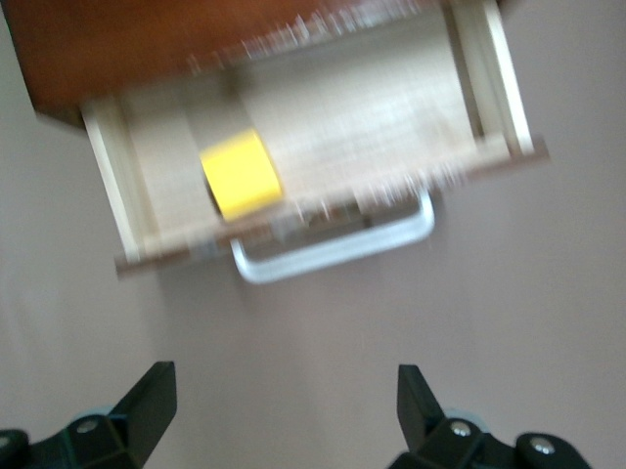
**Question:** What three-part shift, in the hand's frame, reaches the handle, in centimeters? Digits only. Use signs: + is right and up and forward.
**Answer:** [3.6, 2.1, 22.5]

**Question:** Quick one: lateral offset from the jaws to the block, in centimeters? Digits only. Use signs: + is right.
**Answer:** -4.5

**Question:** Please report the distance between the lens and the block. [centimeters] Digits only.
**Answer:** 29.1

